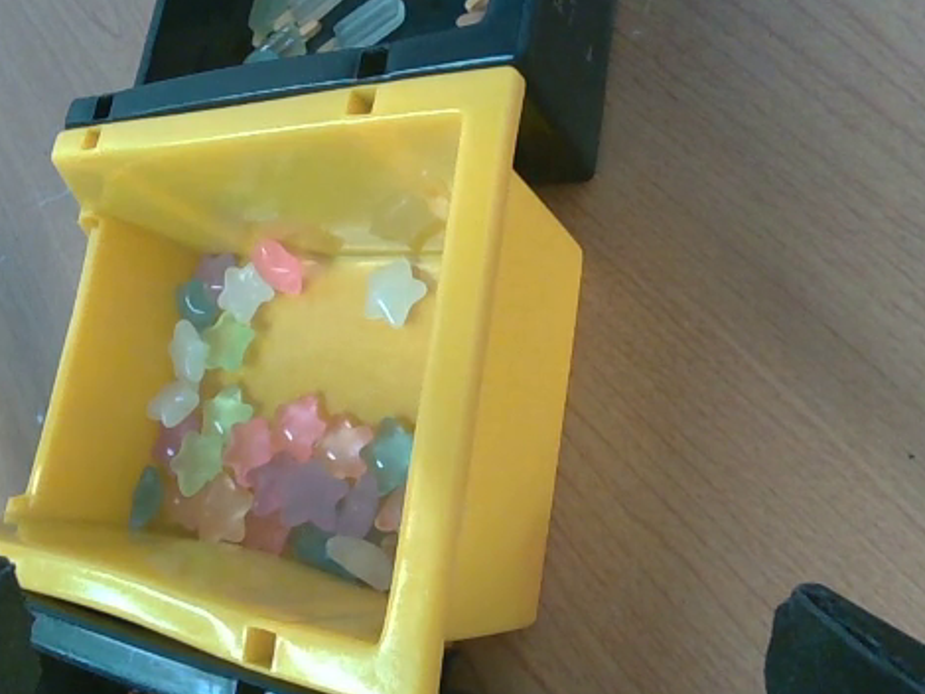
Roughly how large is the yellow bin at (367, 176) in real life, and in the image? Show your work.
Actual size ≈ 12.1 cm
Edges: (224, 658), (370, 87)
Size in pixels = √((370 − 224)² + (658 − 87)²) = 589 px
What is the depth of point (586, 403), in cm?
20.5
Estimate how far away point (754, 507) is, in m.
0.178
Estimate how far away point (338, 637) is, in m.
0.139
